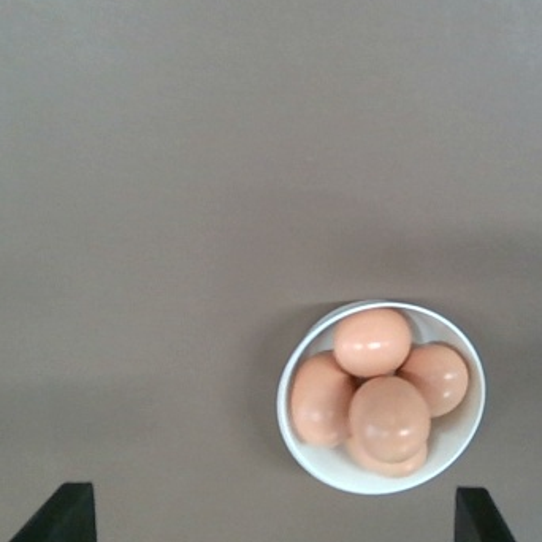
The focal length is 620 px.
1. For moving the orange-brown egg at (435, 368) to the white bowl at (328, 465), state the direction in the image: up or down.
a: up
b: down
b
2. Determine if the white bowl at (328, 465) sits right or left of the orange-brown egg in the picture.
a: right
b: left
b
